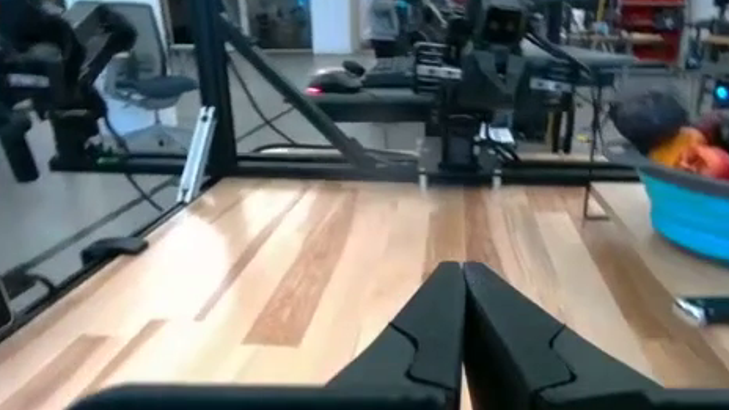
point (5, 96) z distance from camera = 27 in
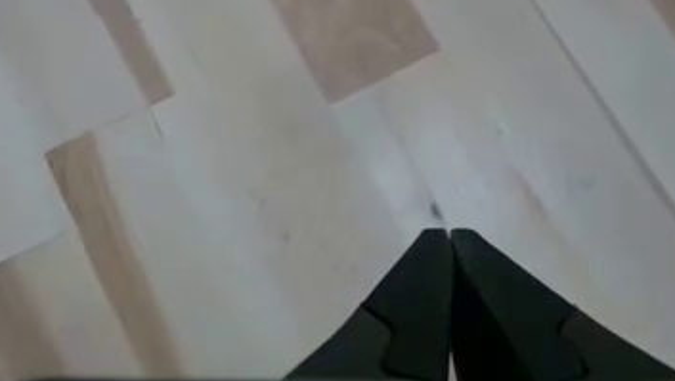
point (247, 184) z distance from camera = 8 in
